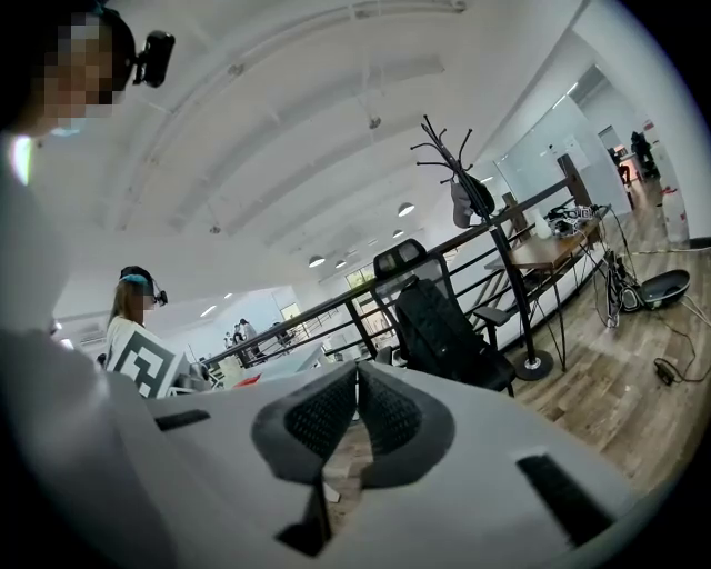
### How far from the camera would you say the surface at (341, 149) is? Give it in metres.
2.840m

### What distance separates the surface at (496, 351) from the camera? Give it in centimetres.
60.2cm

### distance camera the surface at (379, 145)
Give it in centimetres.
310.5cm

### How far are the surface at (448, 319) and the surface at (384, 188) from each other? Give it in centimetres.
484.9cm

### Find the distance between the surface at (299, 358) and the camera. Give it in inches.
41.3in

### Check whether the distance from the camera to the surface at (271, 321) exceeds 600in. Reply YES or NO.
NO

